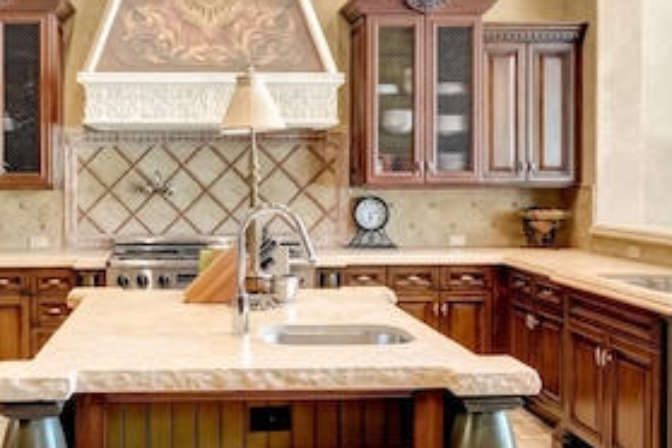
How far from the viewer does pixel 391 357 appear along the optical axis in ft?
7.20

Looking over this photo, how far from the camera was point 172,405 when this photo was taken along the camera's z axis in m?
2.22

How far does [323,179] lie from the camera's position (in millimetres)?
5812

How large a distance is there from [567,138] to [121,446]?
4.20 m

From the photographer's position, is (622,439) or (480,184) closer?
(622,439)

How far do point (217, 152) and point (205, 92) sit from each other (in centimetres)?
66

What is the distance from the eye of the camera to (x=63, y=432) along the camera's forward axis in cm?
212

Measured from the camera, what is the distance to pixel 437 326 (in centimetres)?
525

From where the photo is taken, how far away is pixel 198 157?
562cm

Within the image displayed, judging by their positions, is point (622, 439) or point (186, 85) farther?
point (186, 85)

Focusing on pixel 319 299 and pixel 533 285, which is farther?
pixel 533 285

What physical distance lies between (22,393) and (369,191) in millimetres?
4126

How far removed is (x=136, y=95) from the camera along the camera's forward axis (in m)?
5.00

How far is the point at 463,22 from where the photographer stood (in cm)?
540

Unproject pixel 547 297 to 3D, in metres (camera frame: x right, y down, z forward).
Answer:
(1.11, 0.39, 4.69)

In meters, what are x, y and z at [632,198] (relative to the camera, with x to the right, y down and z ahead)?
(1.86, -0.17, 5.63)

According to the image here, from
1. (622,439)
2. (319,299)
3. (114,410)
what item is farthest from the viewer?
(622,439)

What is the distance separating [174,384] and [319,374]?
351 millimetres

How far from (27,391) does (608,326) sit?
283 centimetres

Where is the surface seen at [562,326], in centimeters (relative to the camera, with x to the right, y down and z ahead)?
(114, 52, 450)

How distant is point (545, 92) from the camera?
564cm

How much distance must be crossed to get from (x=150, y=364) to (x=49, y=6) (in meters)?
3.63

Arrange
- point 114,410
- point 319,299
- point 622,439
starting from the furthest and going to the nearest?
1. point 622,439
2. point 319,299
3. point 114,410
